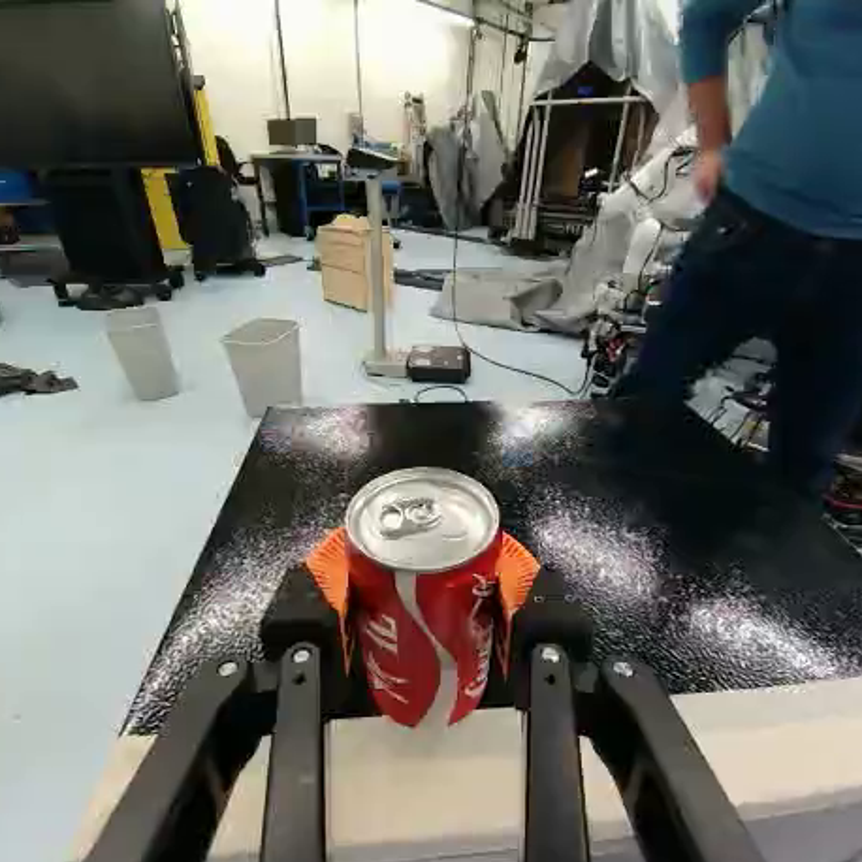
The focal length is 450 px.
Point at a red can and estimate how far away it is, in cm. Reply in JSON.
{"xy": [422, 526], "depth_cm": 17.7}
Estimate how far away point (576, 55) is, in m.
3.882
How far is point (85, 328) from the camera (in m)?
3.090
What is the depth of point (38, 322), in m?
3.161
